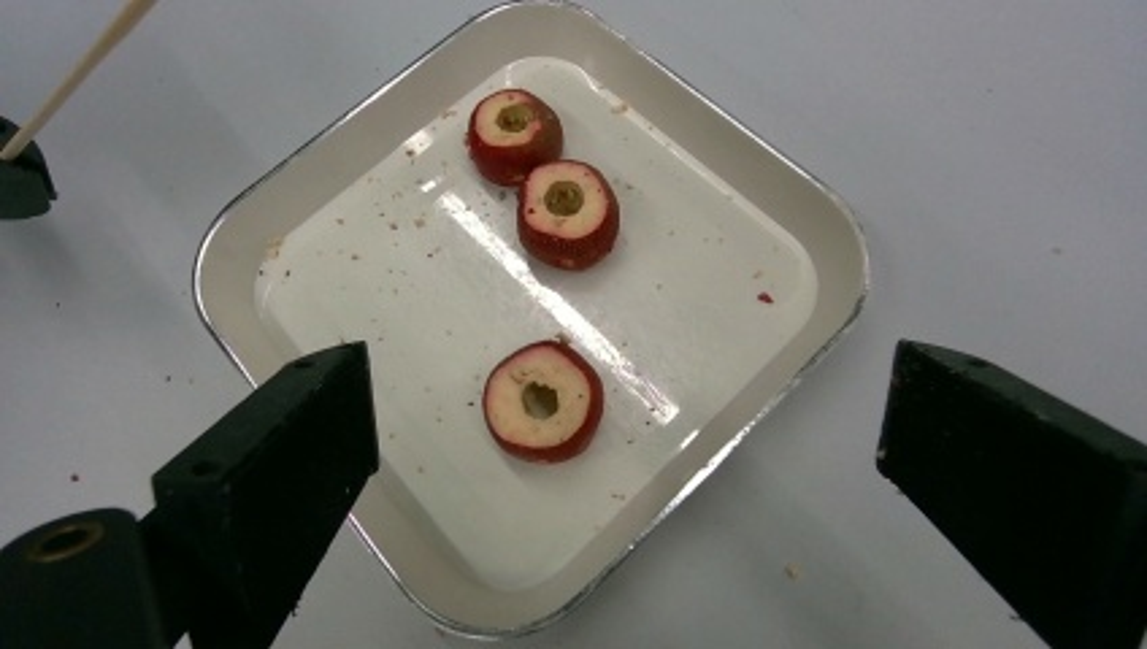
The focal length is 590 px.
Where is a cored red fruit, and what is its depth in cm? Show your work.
Position in the image: (542, 398)
Edges: (482, 401), (601, 401)
Span in the image = 601 − 482 = 119 px
Physical span ≈ 2.9 cm
Depth = focal length × physical span ÷ span in the image = 590 × 2.9 ÷ 119 = 14.4 cm
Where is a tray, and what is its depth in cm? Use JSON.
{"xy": [361, 250], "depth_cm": 18.4}
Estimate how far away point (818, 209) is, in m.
0.162
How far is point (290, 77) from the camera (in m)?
0.215
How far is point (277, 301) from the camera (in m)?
0.181
